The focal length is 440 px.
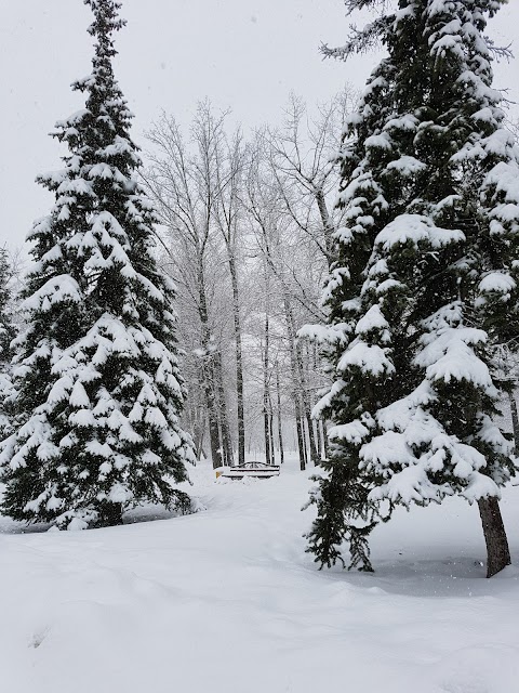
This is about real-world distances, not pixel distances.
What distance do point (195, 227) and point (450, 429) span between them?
57.0 ft

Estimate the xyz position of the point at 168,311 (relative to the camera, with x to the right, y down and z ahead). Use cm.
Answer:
(-231, -89, 1113)

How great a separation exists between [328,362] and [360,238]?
214cm

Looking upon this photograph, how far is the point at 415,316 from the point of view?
246 inches

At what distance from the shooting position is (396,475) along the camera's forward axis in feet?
15.5

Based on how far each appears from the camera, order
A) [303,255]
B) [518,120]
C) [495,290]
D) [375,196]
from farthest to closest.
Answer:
[303,255], [518,120], [375,196], [495,290]

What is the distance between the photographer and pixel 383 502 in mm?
10438

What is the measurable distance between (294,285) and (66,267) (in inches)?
348

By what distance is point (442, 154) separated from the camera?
5.82 m

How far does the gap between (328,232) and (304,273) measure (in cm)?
295

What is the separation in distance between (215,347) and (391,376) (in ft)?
49.9

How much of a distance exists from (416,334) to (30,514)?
823 centimetres

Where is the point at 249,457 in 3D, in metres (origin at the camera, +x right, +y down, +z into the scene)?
(-1.08, 11.68, 46.38)

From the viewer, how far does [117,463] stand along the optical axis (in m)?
8.73

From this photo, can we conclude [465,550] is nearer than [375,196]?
No

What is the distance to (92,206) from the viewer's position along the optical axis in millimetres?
10094

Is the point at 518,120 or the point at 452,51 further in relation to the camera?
the point at 518,120

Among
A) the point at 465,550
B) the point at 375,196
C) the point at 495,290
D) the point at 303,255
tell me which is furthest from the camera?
the point at 303,255

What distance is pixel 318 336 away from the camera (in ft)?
19.5

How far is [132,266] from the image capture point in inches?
396

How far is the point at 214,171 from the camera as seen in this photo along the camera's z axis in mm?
21641

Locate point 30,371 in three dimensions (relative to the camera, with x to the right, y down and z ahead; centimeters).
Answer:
(-484, 54, 931)
